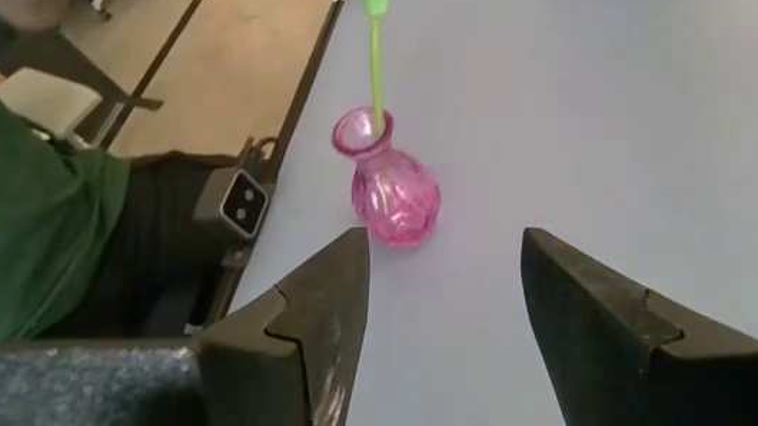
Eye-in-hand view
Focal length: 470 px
Range to the pink vase at x=395, y=187 (mm)?
I'd estimate 295 mm.

Which side would I find the pink vase at x=395, y=187 on relative to my fingers, left or right?
Left, as far as I can tell.

